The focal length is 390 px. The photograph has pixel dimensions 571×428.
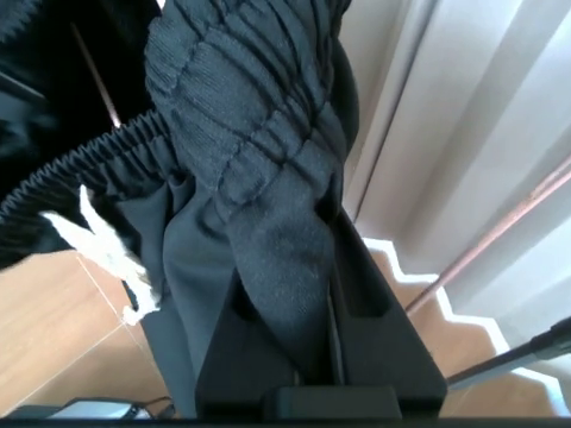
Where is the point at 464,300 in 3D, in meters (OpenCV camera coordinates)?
(0.545, 0.264, 1.188)

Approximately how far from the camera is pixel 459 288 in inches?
46.51

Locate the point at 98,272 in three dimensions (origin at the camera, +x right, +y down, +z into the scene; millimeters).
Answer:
(-622, 196, 1233)

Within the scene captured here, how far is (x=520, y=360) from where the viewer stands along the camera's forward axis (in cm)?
49.4

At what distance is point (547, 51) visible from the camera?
2.047 feet

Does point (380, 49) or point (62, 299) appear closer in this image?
point (380, 49)

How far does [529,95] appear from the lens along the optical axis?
0.687 metres

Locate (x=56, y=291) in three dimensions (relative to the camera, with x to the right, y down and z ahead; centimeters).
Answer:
(-74.3, 25.3, 119.5)

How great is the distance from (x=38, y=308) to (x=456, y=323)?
1329mm

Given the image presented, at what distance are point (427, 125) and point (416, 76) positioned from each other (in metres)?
0.116

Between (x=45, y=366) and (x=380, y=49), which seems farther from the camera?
(x=45, y=366)

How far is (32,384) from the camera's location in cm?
105.4

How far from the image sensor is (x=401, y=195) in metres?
1.098

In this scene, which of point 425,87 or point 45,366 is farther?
point 45,366

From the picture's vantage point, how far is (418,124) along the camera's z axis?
0.896m

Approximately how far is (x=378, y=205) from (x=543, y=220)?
1.478ft

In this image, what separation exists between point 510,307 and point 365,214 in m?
0.482

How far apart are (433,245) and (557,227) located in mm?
349

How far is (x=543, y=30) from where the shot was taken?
0.612 meters

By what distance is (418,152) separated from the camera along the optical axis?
3.128 feet

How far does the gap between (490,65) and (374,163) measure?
1.392 feet
